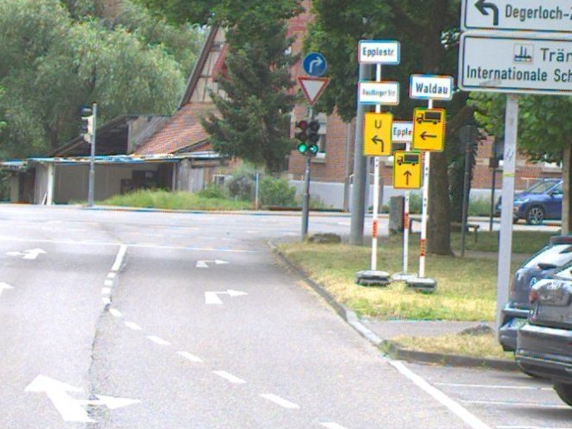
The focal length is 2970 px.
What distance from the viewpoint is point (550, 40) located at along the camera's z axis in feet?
99.1

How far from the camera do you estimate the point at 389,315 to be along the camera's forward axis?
37639mm

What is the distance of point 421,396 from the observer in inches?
931

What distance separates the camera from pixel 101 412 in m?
22.0
